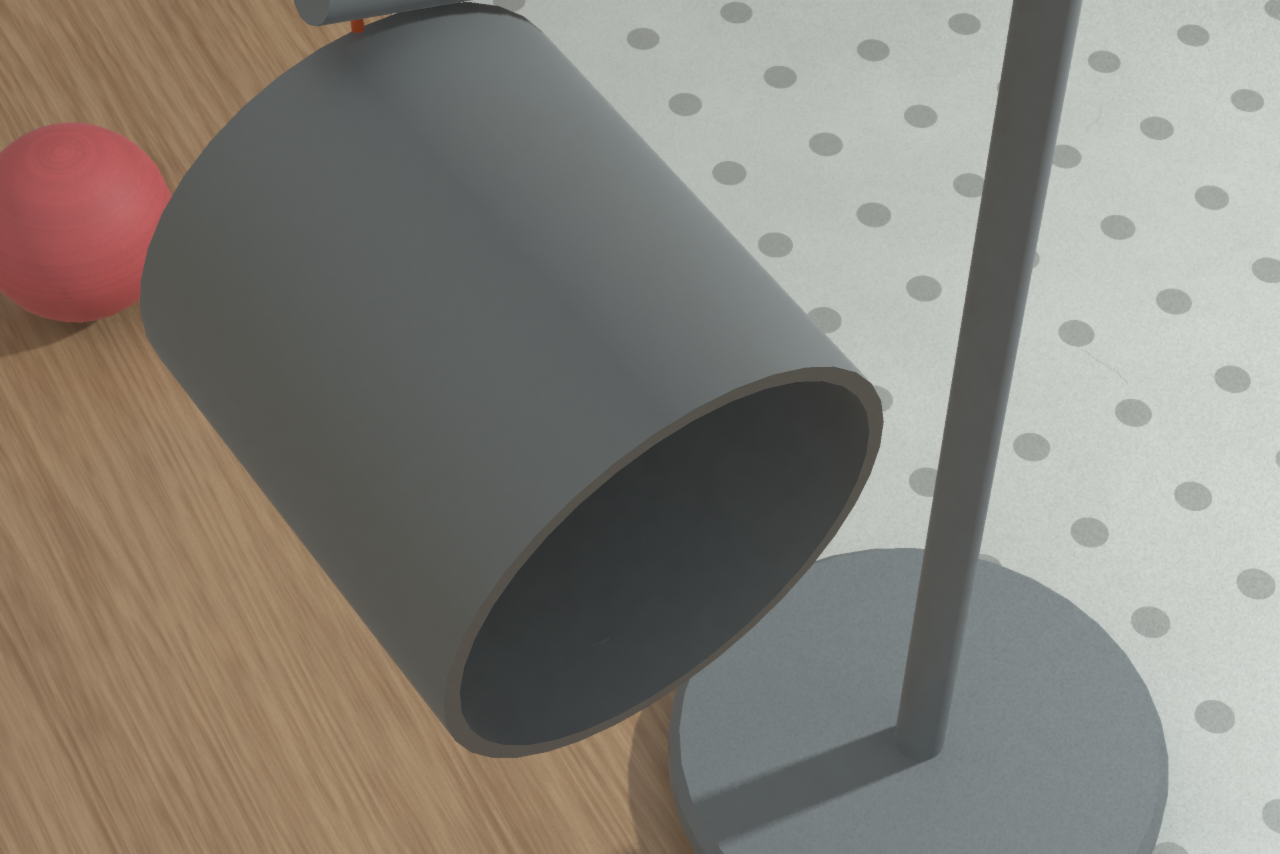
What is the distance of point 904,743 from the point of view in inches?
30.38

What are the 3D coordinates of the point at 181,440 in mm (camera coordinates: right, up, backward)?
(-143, -4, -863)

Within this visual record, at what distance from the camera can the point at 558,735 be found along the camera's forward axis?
1.507 ft

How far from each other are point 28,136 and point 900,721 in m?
0.330

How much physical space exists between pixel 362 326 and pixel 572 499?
0.046 m

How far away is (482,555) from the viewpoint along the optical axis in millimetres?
405

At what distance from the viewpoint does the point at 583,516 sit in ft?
1.605

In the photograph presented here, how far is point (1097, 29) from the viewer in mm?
995

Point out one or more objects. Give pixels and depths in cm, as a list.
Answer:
- ball (76, 220): 84.7 cm

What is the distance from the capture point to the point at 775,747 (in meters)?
0.776

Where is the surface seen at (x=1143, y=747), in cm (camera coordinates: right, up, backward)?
(14.2, -9.1, -77.9)

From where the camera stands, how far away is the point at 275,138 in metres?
0.434

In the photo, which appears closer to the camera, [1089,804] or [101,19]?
[1089,804]

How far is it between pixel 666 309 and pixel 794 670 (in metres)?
0.391

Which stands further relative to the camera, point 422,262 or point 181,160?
point 181,160

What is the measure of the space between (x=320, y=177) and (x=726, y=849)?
367mm

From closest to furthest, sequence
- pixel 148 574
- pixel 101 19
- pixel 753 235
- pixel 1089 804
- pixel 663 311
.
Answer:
1. pixel 663 311
2. pixel 1089 804
3. pixel 148 574
4. pixel 753 235
5. pixel 101 19

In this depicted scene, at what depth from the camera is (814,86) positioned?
973mm
